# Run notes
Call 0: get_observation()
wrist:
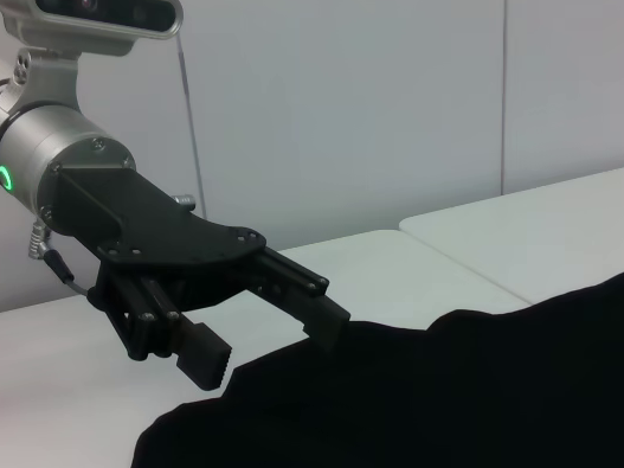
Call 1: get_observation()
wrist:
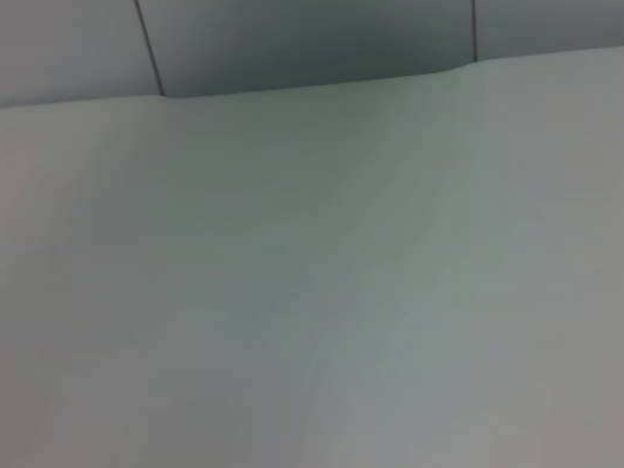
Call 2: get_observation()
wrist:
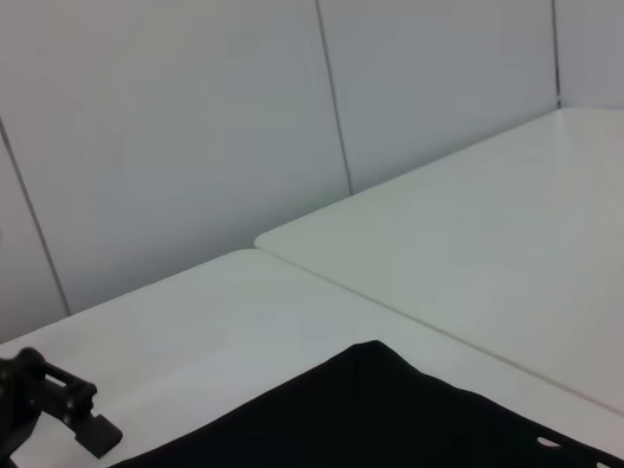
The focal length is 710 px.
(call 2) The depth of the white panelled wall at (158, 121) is 0.843m.
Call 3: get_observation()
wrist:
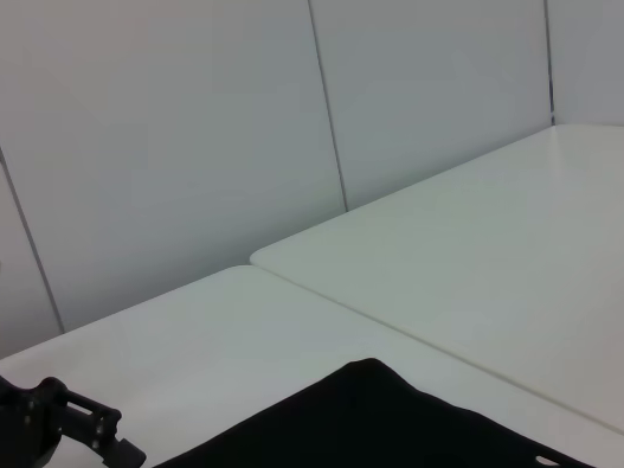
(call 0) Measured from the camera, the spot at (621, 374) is 0.525m away.
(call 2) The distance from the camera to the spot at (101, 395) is 0.613m.
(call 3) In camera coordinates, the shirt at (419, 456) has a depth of 0.470m.
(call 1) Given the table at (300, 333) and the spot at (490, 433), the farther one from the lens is the table at (300, 333).
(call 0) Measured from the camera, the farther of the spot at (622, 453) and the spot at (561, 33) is the spot at (561, 33).
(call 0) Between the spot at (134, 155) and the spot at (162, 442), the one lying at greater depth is the spot at (134, 155).
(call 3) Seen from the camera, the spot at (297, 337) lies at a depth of 0.665m.
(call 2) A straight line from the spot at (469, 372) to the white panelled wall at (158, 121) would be 0.488m long.
